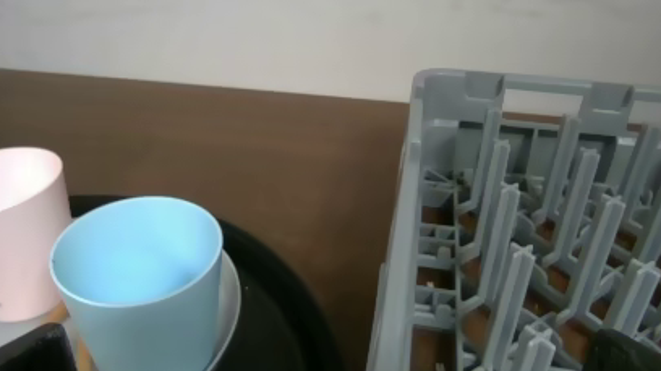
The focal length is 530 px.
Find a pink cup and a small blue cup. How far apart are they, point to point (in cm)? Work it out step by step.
Pink cup: pixel (4, 219), depth ≈ 26.7 cm
Small blue cup: pixel (136, 253), depth ≈ 27.8 cm
Difference across the image ≈ 6.7 cm
Depth difference = 27.8 - 26.7 = 1.1 cm
Straight-line distance = √(difference across the image² + depth difference²) = √(6.7² + 1.1²) = 6.8 cm
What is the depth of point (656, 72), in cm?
55.7
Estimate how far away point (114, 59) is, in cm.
66.9
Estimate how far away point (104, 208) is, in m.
0.265
